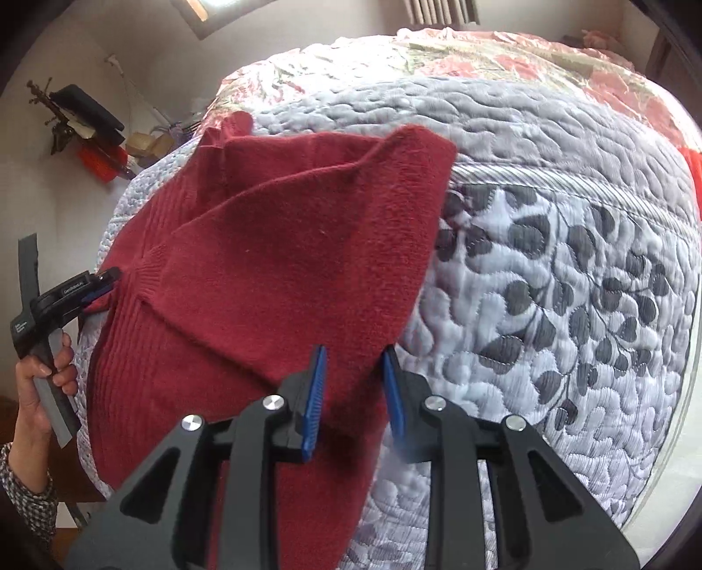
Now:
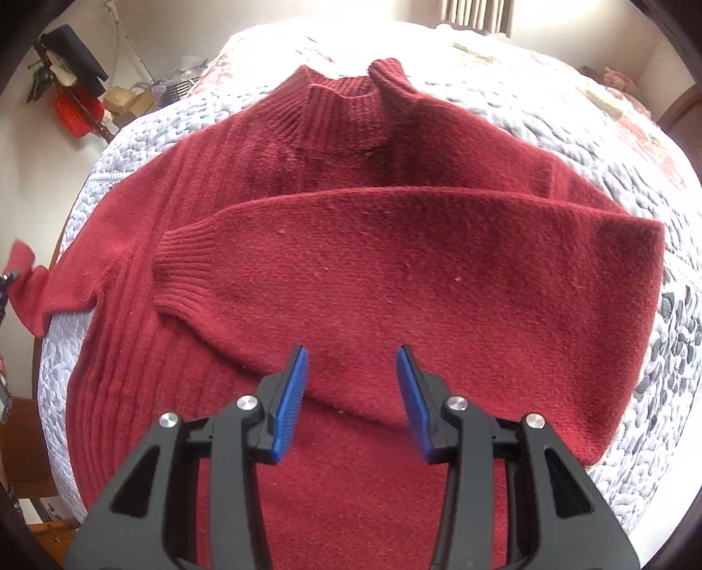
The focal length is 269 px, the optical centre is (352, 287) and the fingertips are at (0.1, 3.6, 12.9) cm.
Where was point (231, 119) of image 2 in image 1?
[177, 174]
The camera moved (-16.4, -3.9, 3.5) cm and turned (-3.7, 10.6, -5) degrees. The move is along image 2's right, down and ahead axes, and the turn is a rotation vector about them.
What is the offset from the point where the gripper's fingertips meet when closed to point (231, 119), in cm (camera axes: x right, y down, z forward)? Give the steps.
Match in image 1: (177, 174)
Lens distortion: too large to triangulate
Estimated depth ≈ 19.8 cm
Right of the camera ≈ -11.4 cm
Down from the camera ≈ -15.8 cm
Offset = (right, down, depth) − fingertips = (-11.4, -15.8, 19.8) − (0.1, 3.6, 12.9) = (-11.5, -19.4, 6.9) cm
Would the fingertips close on that exact spot? no
